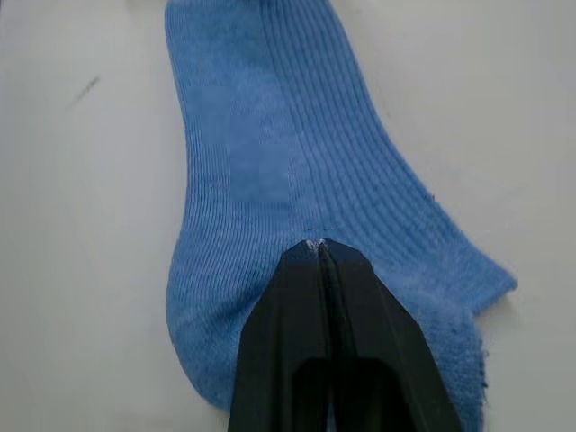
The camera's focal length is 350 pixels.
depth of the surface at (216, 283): 3.8 inches
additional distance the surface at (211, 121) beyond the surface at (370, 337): 2.8 inches
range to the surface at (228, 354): 3.4 inches
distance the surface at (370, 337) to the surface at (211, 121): 3.9 inches
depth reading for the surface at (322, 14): 5.7 inches
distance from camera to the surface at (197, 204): 4.4 inches
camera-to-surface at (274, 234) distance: 4.2 inches
